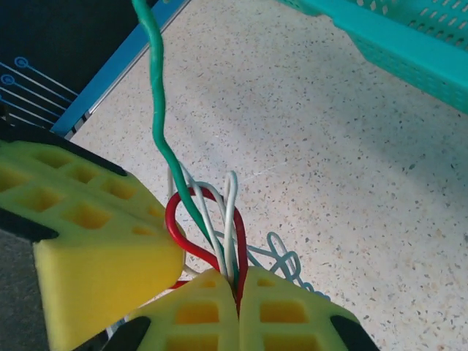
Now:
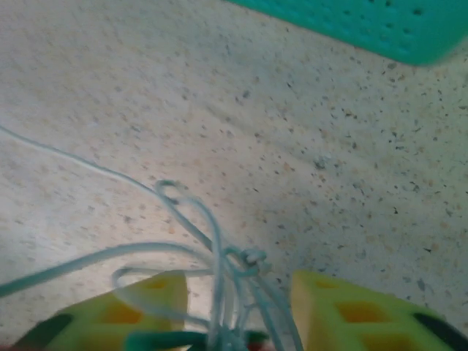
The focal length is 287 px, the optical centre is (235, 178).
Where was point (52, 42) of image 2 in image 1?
[254, 89]
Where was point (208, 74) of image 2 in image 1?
[381, 143]
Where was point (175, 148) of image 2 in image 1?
[348, 197]
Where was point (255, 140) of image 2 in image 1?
[415, 206]
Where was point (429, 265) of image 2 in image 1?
out of view
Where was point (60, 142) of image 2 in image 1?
[259, 171]
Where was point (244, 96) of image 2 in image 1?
[410, 168]
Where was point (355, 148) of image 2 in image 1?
out of view
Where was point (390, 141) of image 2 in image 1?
out of view
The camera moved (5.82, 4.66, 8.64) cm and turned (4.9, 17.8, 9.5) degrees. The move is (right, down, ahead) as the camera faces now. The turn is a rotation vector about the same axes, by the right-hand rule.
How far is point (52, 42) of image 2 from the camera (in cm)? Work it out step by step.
Match in image 1: (254, 89)
Lens distortion: small
Without the rotation = (254, 89) rotated by (-4.9, -17.8, -9.5) degrees = (151, 118)
Disparity in x = 151 - 52 = 99 px
Pixels from centre = 151 - 235 = -84 px
Depth = (focal length * move right - pixels from centre * move ahead) / disparity = (287 * 5.82 - (-84) * 8.64) / 99 = (1670.34 - (-725.76)) / 99 = 2396.1 / 99 = 24.2 cm
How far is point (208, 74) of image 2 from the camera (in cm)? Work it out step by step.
Match in image 1: (381, 143)
Lens distortion: small
Without the rotation = (381, 143) rotated by (-4.9, -17.8, -9.5) degrees = (276, 156)
Disparity in y = 156 - 74 = 82 px
Pixels from centre = 156 - 178 = -22 px
Depth = (focal length * move down - pixels from centre * move ahead) / disparity = (287 * 4.66 - (-22) * 8.64) / 82 = (1337.42 - (-190.08)) / 82 = 1527.5 / 82 = 18.6 cm
